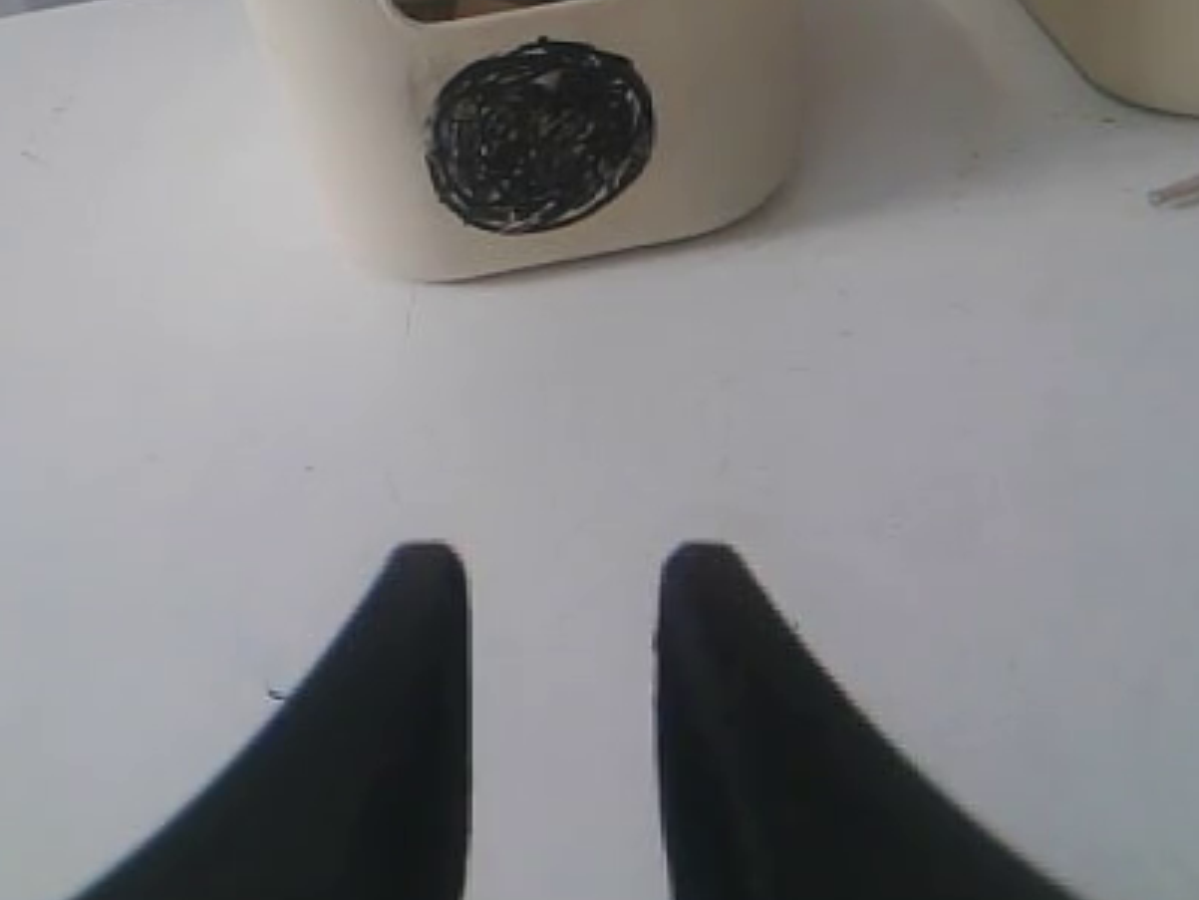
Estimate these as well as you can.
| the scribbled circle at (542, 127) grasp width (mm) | 69 |
